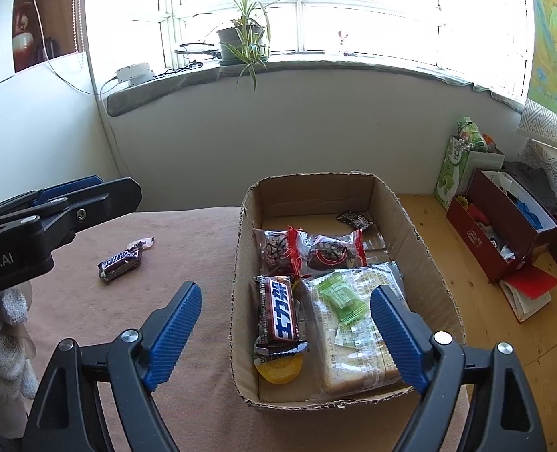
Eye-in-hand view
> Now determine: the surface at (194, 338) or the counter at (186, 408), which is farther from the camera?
The surface at (194, 338) is the farther one.
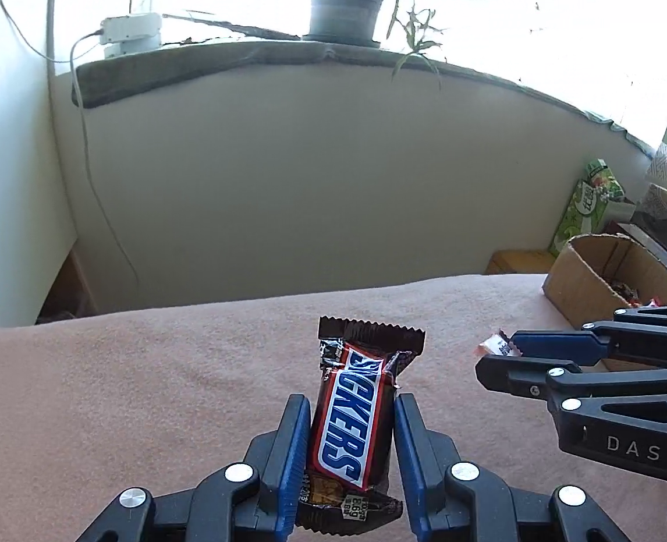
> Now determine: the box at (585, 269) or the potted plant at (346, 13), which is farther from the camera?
The potted plant is the farther one.
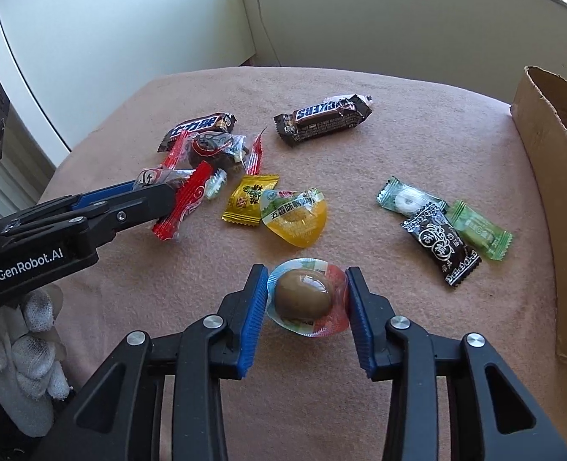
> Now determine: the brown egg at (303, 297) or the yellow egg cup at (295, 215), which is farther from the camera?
The yellow egg cup is the farther one.
